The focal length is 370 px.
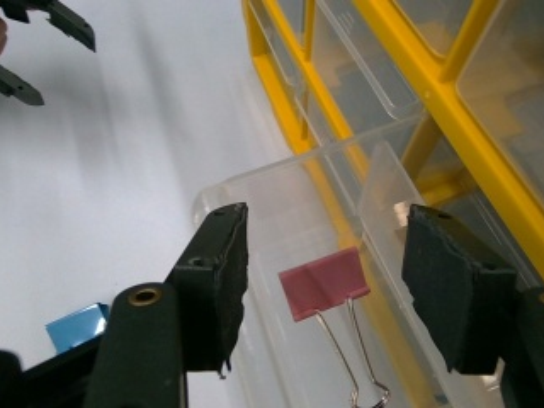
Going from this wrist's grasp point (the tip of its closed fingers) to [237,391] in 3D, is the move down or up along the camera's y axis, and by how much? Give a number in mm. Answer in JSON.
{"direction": "down", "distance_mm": 137}

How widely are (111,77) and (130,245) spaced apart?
0.215m

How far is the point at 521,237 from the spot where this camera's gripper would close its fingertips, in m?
0.064

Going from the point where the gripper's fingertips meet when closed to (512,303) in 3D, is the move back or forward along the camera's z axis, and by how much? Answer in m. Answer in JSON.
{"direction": "back", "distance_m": 0.047}

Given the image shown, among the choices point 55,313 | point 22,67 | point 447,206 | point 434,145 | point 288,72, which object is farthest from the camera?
point 22,67

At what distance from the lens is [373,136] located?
0.480 feet

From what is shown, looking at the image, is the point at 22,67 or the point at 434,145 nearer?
the point at 434,145

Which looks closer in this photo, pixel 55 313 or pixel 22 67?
pixel 55 313

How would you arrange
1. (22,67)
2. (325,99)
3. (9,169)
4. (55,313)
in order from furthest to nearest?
1. (22,67)
2. (9,169)
3. (55,313)
4. (325,99)

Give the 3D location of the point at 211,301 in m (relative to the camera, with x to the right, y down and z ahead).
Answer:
(-0.011, 0.018, 0.069)

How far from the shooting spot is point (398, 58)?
5.80 inches

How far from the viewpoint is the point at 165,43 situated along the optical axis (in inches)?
17.98

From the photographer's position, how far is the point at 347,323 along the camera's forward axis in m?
0.300

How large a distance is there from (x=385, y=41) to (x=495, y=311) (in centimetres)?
12.4

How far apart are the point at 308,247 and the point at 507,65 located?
0.242 m

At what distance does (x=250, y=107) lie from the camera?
406 millimetres

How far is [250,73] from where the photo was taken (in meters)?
0.427

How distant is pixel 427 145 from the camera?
16.7 cm

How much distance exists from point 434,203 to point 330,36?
0.117 meters

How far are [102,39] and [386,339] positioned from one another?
463 mm

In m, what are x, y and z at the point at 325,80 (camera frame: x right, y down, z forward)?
(0.036, -0.083, 0.247)

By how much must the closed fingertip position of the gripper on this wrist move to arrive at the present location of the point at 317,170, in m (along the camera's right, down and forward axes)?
(0.005, -0.020, 0.044)

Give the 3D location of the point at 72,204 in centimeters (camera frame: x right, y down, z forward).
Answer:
(-19.1, 0.1, 36.3)

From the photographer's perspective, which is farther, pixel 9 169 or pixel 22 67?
pixel 22 67

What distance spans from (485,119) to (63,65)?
18.67 inches

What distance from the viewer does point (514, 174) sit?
0.371 ft

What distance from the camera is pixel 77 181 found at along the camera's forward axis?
0.375m
